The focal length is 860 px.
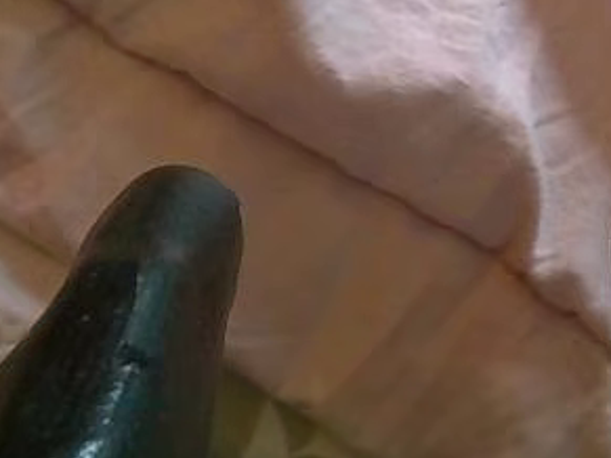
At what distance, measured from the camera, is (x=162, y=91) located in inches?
7.54

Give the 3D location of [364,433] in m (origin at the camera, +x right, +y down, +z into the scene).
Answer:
(0.014, 0.048, 0.200)

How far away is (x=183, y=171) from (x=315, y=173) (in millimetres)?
88

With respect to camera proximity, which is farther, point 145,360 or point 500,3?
point 500,3

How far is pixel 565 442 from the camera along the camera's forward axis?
0.612ft

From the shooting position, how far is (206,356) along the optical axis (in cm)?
8.8

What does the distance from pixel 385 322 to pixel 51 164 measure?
0.271 ft

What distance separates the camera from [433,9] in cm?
19.5

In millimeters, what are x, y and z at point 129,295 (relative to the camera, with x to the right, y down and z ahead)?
(-15, 5, 71)

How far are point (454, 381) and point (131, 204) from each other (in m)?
0.118

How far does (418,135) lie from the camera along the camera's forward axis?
0.184m

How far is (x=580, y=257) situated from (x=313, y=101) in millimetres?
69

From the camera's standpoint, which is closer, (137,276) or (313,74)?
(137,276)

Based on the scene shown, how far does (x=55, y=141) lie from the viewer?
19.0cm

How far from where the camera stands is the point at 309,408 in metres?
0.202

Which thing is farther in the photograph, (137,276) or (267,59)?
(267,59)

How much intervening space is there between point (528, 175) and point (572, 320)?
34 millimetres

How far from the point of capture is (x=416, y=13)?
192 millimetres

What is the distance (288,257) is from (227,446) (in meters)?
0.059

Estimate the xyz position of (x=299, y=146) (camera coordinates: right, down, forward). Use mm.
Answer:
(-2, -19, 190)

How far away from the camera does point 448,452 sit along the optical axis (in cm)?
19.5
